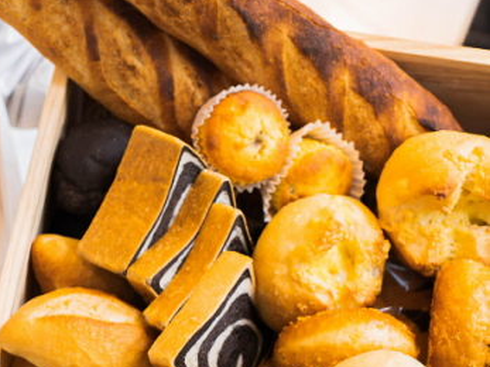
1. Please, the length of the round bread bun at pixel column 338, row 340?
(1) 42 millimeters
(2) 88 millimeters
2
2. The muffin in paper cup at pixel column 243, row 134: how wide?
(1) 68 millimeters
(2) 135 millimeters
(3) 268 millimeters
1
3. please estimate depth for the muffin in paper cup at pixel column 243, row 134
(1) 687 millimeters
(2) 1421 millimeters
1
